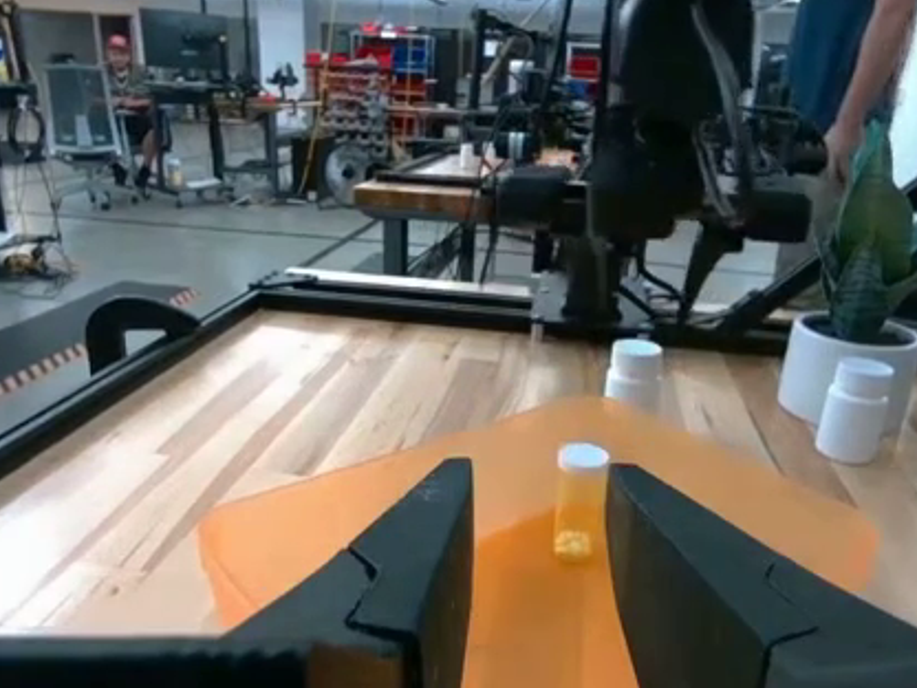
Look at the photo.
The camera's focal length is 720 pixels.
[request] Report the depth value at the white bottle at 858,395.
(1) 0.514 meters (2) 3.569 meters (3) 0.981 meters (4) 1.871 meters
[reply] (1) 0.514 meters
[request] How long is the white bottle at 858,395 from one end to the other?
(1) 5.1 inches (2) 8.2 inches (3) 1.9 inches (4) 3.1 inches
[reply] (4) 3.1 inches
